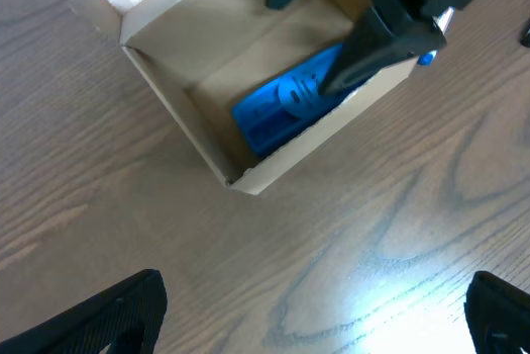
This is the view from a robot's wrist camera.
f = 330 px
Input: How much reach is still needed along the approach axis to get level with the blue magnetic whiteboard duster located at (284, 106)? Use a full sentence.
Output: Counting only the direction the gripper points, the blue magnetic whiteboard duster located at (284, 106) is ahead of the jaw tips by 226 millimetres.
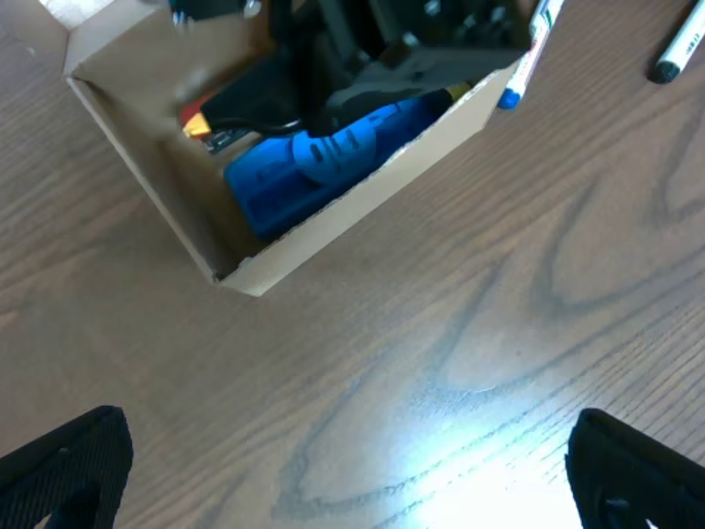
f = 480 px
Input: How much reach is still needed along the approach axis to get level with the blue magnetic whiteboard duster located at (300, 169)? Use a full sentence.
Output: Counting only the direction the gripper points, the blue magnetic whiteboard duster located at (300, 169) is ahead of the jaw tips by 226 millimetres.
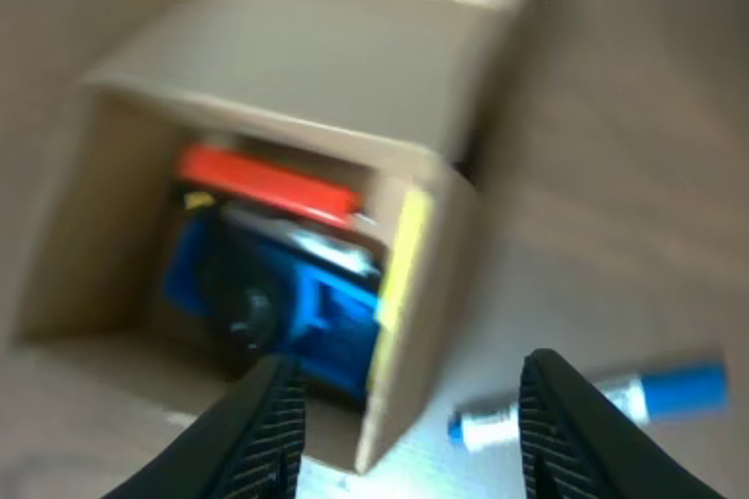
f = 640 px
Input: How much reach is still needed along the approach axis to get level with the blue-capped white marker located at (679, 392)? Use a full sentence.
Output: Counting only the direction the gripper points, the blue-capped white marker located at (679, 392) is ahead of the jaw tips by 164 millimetres.
